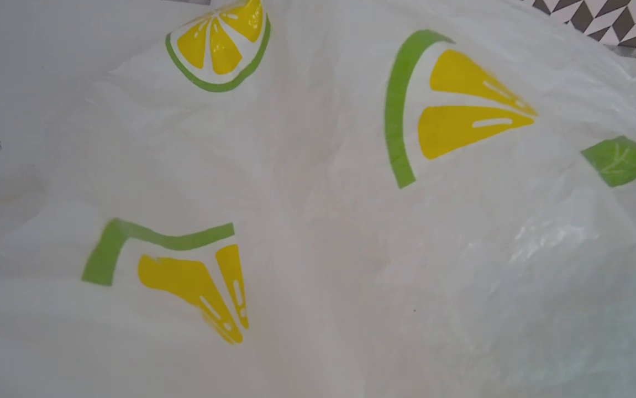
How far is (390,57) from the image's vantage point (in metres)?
0.182

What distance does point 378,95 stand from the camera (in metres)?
0.183

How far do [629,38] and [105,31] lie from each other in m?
0.543

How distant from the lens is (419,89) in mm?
173

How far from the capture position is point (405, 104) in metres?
0.175

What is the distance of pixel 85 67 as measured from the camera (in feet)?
1.094

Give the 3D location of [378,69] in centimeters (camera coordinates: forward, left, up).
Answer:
(18.4, -2.9, 5.4)

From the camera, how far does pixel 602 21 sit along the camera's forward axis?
43.6 centimetres

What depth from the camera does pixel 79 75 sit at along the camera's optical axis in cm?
32.8

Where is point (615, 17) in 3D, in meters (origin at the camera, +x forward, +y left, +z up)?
(0.433, -0.314, 0.175)

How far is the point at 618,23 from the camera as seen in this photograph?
1.440 ft

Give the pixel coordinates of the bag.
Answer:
(332, 260)

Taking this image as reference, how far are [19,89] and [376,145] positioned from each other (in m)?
0.302
